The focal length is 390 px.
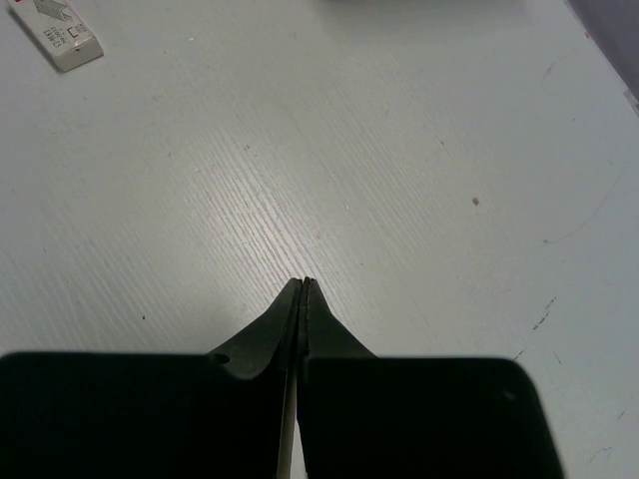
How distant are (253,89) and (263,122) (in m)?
0.03

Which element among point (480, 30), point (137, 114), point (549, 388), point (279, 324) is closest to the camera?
point (279, 324)

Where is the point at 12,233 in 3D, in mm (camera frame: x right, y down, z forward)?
(-186, -8, 234)

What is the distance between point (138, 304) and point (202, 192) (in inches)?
3.31

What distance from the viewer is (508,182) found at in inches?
12.99

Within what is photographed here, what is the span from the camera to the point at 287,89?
0.966 ft

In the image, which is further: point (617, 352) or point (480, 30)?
point (480, 30)

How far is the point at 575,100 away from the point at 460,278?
0.22 metres

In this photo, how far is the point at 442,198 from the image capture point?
31.1cm

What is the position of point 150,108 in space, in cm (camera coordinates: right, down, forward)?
(-11.7, -9.5, 26.7)

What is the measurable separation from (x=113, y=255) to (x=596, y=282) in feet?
1.25

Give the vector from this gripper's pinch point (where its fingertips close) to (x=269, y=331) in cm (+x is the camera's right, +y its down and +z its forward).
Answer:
(-0.6, 0.4, -5.6)

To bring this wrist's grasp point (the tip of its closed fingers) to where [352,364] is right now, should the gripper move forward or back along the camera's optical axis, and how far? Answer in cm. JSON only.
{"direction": "back", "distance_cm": 11.6}

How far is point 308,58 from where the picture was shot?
0.995 ft

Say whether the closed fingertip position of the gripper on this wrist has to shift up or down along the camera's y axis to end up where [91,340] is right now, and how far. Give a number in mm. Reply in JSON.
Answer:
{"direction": "down", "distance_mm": 41}

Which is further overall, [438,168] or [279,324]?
[438,168]

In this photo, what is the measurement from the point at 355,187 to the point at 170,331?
0.538ft

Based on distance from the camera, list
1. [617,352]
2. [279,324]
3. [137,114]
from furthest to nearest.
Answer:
[617,352]
[137,114]
[279,324]

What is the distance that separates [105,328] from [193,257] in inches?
2.65

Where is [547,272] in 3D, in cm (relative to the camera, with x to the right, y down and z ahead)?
(19.0, 2.3, 32.4)

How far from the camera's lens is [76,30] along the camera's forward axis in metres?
0.25

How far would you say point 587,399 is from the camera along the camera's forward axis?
0.31 metres

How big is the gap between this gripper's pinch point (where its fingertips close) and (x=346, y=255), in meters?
0.14

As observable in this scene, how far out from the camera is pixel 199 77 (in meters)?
0.28

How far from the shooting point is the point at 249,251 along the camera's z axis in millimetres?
267

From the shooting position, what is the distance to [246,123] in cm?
28.2

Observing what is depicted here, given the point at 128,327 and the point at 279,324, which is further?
the point at 128,327
